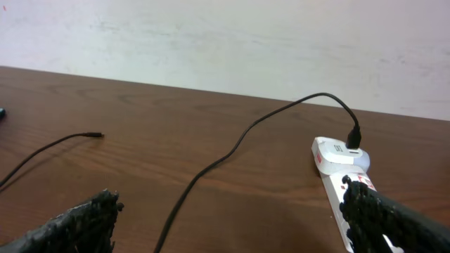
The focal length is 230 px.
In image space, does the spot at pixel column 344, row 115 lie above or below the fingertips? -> Above
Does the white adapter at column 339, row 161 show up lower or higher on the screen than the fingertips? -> Higher
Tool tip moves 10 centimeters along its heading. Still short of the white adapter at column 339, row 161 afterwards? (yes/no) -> Yes
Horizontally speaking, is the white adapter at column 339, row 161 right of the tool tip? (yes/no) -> Yes
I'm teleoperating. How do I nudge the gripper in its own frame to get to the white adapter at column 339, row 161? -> Right 15.9 centimeters, down 10.2 centimeters and forward 19.2 centimeters
